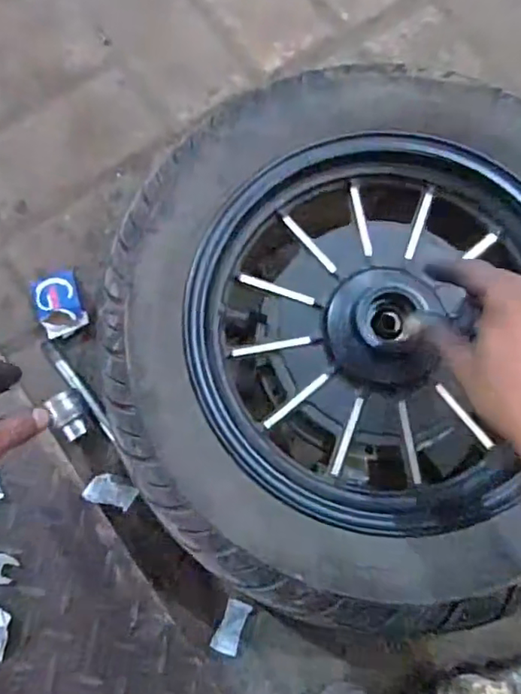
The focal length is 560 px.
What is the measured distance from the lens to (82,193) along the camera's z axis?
1.860 feet

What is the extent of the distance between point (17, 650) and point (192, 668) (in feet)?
0.49

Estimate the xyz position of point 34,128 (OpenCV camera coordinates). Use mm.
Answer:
(-234, -225, 586)

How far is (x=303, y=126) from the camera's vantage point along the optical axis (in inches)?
18.44

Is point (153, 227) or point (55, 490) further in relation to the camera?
point (55, 490)

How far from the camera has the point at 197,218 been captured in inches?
17.43

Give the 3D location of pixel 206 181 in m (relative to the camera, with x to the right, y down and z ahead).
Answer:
(-0.043, -0.130, 0.446)

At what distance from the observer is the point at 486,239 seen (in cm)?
48.8

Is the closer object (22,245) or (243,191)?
(243,191)

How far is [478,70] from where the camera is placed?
59.2 cm

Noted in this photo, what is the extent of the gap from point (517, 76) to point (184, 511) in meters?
0.55

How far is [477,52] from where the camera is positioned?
599 mm

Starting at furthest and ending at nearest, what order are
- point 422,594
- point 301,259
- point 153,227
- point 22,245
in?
1. point 22,245
2. point 301,259
3. point 153,227
4. point 422,594

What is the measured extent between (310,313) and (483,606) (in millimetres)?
254

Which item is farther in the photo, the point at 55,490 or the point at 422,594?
the point at 55,490

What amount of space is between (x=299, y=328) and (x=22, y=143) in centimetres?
35.4

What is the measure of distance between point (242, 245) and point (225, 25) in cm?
28.3

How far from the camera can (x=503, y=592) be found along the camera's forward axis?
0.40m

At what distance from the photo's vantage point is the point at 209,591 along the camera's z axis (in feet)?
1.61

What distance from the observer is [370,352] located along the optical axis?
459mm

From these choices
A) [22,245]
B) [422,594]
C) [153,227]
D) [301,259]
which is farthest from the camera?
[22,245]

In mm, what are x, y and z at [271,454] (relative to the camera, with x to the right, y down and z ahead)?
(9, 85, 443)

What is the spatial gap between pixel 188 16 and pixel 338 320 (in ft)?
1.27
